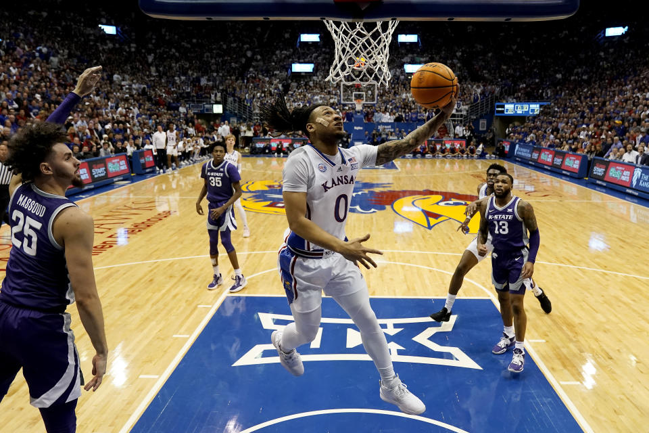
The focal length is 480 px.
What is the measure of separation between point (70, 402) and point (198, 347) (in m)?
2.37

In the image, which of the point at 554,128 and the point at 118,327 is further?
the point at 554,128

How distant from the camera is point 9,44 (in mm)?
21094

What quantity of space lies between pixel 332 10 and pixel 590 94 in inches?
1060

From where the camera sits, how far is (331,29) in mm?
16016

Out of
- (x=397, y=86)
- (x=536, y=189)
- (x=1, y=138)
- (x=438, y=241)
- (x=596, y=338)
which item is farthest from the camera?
(x=397, y=86)

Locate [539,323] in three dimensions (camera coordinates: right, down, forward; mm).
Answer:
(2548, 1264, 5641)

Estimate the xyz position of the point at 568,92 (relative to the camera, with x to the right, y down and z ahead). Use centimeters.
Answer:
(1519, -771, 2953)

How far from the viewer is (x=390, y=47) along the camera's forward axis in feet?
119

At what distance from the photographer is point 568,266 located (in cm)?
770

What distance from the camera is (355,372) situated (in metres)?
4.51

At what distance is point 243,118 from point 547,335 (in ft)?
96.9

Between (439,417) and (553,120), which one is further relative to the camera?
(553,120)

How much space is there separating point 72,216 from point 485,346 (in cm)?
422

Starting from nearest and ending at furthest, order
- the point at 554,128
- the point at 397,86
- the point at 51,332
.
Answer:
the point at 51,332 < the point at 554,128 < the point at 397,86

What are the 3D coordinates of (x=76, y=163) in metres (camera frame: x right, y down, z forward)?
(-1.39, -0.30, 2.66)

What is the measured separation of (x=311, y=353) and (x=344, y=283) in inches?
77.7

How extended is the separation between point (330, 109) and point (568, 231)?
8.60 m

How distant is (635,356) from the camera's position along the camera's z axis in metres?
4.83

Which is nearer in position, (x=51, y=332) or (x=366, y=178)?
(x=51, y=332)

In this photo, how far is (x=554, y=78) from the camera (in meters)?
32.1

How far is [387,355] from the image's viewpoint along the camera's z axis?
336cm

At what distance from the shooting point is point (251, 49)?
37031 mm
